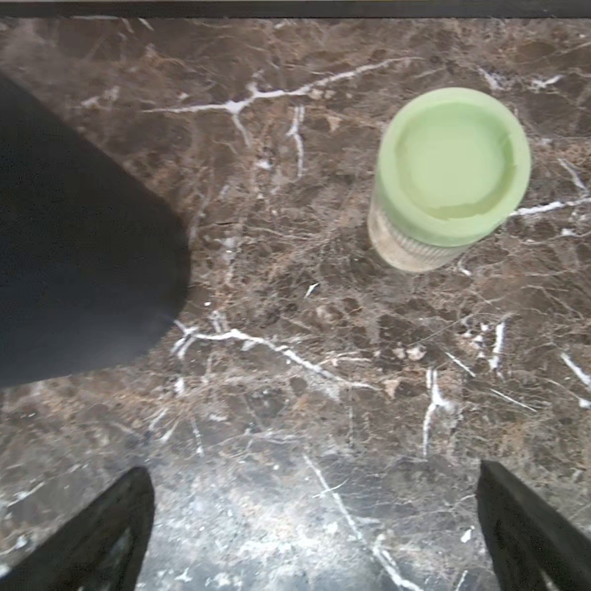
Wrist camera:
How far ahead along the tool axis is the green-lidded jar from the TCP?
(a) 9 in
(b) 5 in
Answer:
b
Work out how much the end effector should move sideways and vertically to point at the green-lidded jar.
(a) left by 3 in, down by 3 in
(b) right by 3 in, down by 3 in
(c) left by 3 in, up by 3 in
(d) right by 3 in, up by 3 in
Answer:
d
